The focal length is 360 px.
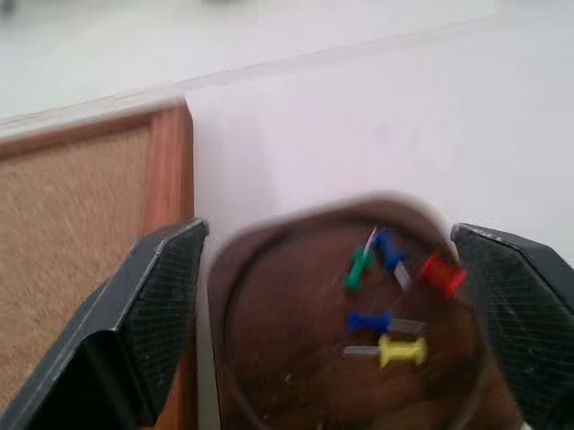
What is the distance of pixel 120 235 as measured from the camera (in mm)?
151

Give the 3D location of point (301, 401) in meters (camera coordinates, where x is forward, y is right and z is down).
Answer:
(0.108, 0.006, 0.058)

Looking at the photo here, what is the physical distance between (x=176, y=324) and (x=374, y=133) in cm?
15.2

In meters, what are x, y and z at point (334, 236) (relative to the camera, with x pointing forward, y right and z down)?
(0.143, 0.021, 0.009)

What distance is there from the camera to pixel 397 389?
108 millimetres

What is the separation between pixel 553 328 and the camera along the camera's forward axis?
0.062 meters

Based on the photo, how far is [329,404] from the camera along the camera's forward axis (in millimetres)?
107

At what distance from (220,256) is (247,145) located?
76 mm

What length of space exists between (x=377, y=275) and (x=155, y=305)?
0.087m

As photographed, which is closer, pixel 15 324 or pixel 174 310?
pixel 174 310

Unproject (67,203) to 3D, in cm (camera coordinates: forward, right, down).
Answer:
(16.7, -10.3, -0.5)

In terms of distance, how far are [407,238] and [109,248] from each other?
122mm

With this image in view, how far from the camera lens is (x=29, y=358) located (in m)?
0.122

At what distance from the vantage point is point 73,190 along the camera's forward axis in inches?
6.77

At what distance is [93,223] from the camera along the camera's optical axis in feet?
0.515

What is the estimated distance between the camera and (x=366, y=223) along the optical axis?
14.6 centimetres

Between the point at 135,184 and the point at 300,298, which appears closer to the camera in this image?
the point at 300,298

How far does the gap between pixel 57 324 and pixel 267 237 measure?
84mm

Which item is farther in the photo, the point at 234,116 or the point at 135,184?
the point at 234,116

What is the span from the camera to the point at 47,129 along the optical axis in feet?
0.662

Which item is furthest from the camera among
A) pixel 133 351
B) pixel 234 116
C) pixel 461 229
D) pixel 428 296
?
pixel 234 116

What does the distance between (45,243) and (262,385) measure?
0.375 feet

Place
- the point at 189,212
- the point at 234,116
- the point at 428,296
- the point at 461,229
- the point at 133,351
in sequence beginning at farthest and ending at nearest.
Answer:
the point at 234,116 > the point at 189,212 > the point at 428,296 > the point at 461,229 > the point at 133,351
